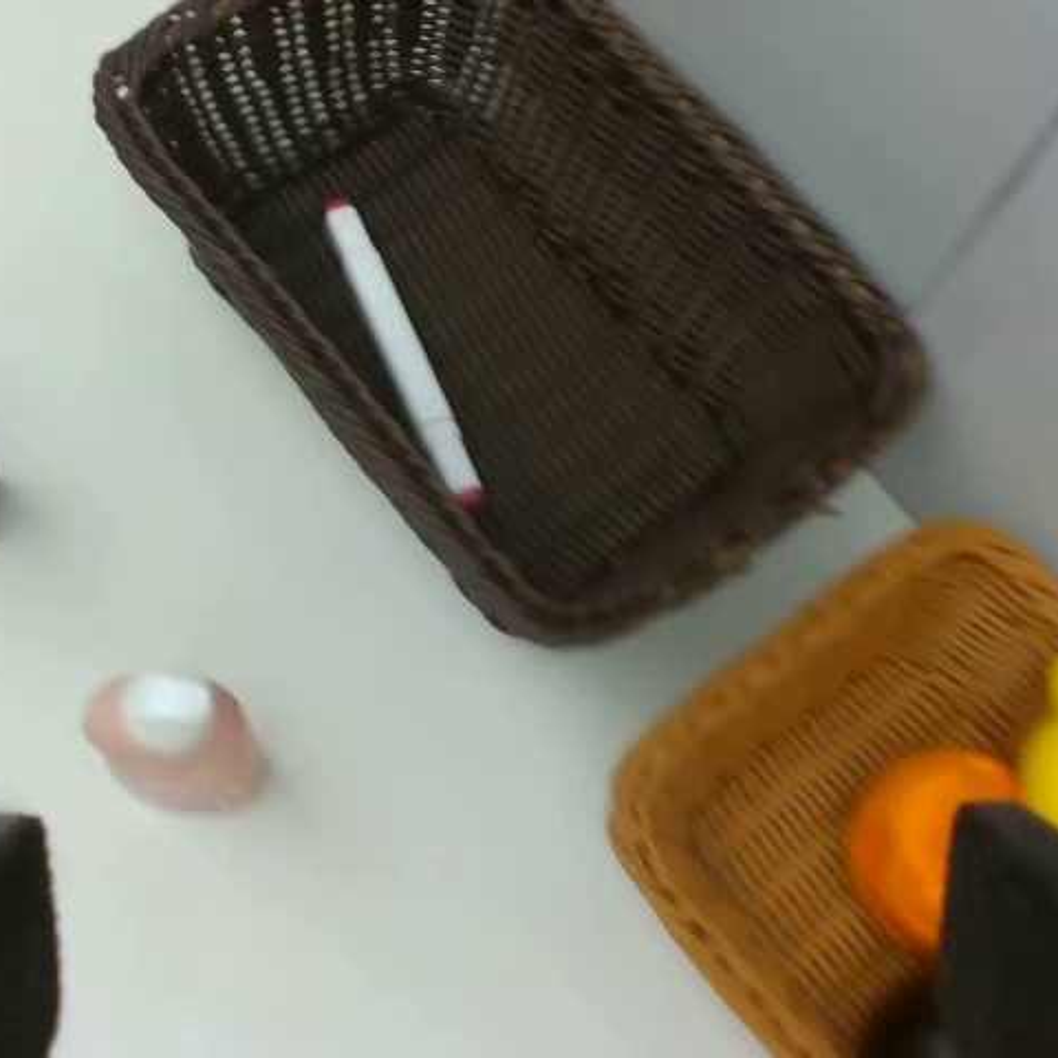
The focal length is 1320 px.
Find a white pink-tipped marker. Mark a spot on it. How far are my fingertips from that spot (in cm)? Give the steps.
Where the fingertips would meet: at (512, 880), depth ≈ 12.0 cm
White pink-tipped marker: at (400, 344), depth ≈ 54.3 cm
Forward = object depth − fingertip depth = 54.3 − 12.0 = 42.3 cm
Right of the fingertips ≈ -2.9 cm
Down from the fingertips ≈ -11.0 cm
Total distance = √(forward² + right² + down²) = √(42.3² + (-2.9)² + (-11.0)²) = 43.8 cm
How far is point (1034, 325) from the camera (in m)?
0.456
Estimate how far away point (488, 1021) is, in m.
0.483
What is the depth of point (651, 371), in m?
0.578
